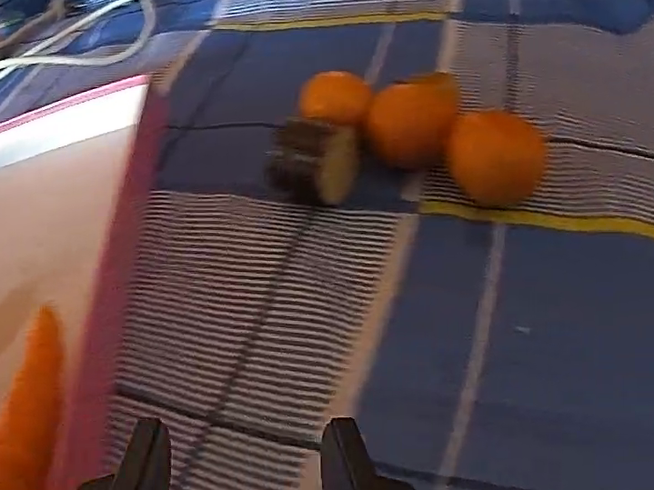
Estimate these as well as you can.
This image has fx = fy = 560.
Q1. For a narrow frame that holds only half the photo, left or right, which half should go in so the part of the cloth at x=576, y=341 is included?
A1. Right.

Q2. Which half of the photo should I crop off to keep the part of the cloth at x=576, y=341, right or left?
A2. Left.

